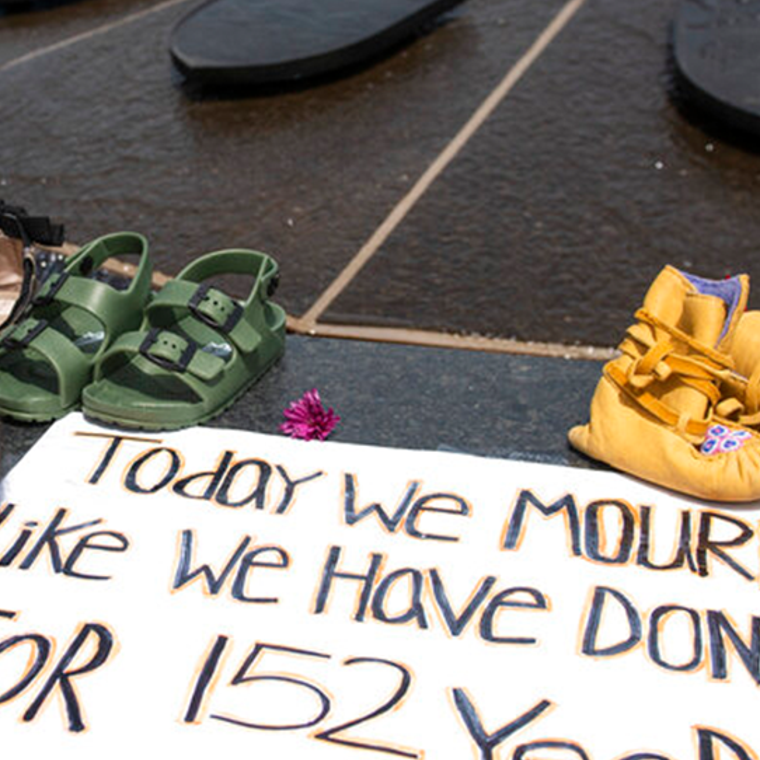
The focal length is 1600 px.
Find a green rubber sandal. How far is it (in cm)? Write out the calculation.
Location: (191, 348)
Endpoints: (98, 419), (276, 276)
Span in the image = √((276 − 98)² + (419 − 276)²) = 228 px
Physical span ≈ 12.6 cm
Depth = focal length × physical span ÷ span in the image = 1600 × 12.6 ÷ 228 = 88.4 cm
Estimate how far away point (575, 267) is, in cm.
100.8
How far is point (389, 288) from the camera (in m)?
1.010
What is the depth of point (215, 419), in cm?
88.3
